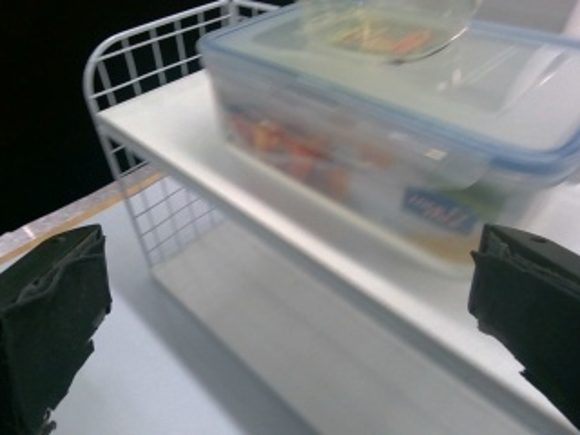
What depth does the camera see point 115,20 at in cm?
The range from the camera to point 115,20 is 109.1 centimeters.

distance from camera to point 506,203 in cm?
Measured from the camera, point 506,203 is 14.9 centimeters away.

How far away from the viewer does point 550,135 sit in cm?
From the lens, point 550,135 is about 14.4 centimeters away.

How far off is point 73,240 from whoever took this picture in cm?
The picture puts point 73,240 at a depth of 7.9 centimeters.

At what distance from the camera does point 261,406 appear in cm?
Point 261,406 sits 33.3 centimeters from the camera.

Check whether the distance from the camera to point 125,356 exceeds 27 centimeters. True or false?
True

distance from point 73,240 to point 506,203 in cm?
The segment joining point 73,240 and point 506,203 has a length of 14.2 centimeters.

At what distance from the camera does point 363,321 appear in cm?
The camera is separated from point 363,321 by 37.8 centimeters.

